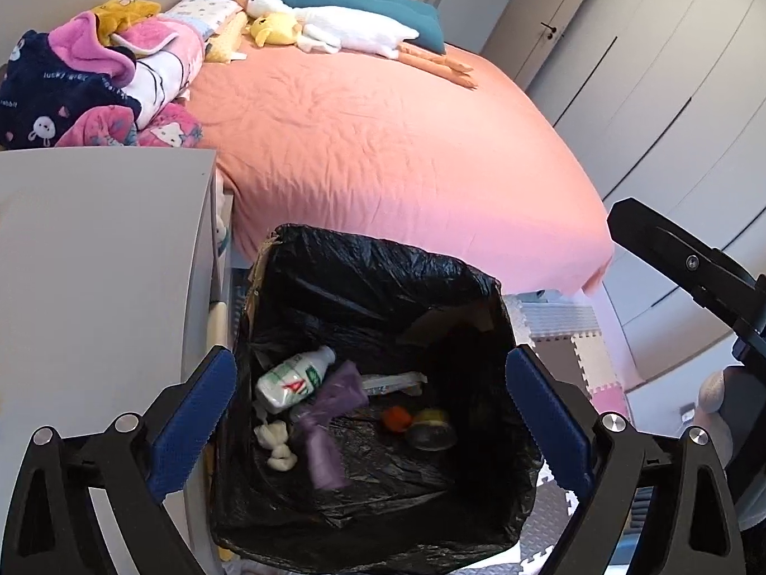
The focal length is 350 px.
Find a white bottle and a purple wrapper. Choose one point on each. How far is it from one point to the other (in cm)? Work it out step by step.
White bottle: at (293, 380), depth ≈ 46.7 cm
Purple wrapper: at (326, 460), depth ≈ 41.5 cm
Difference across the image ≈ 11.4 cm
Depth difference = 46.7 - 41.5 = 5.2 cm
Total distance = √(difference across the image² + depth difference²) = √(11.4² + 5.2²) = 12.5 cm
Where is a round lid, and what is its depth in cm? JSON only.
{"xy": [430, 436], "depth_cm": 48.0}
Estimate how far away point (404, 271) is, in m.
0.456
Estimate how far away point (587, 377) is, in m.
1.282
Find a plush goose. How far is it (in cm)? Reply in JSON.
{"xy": [349, 33], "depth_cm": 120.4}
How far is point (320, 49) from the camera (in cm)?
117.0
